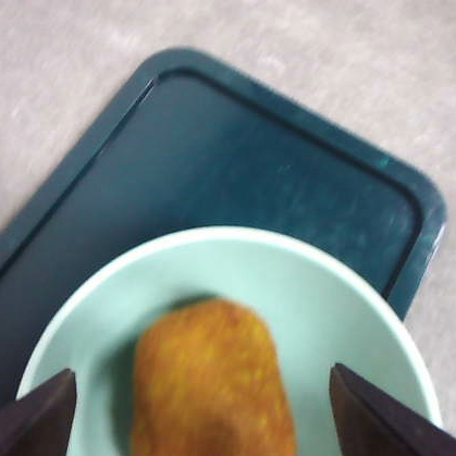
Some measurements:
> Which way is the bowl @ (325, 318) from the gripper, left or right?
right
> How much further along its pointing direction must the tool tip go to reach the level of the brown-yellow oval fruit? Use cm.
1.7
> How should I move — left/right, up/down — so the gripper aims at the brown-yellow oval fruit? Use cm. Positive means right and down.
[0.1, 2.7]
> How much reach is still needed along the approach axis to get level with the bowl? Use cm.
5.2
